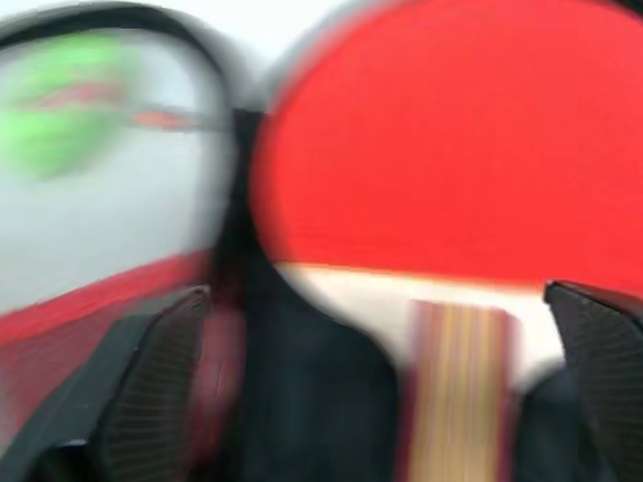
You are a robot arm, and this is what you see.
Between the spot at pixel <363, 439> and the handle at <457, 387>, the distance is 3.2 cm.
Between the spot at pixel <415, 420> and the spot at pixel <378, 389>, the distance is 1.4 cm.
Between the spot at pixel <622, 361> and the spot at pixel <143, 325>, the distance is 7.3 cm.
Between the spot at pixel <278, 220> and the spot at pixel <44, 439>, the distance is 13.4 cm.
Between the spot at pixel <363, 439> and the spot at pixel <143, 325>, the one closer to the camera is the spot at pixel <143, 325>.
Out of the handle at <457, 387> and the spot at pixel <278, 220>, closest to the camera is the handle at <457, 387>.
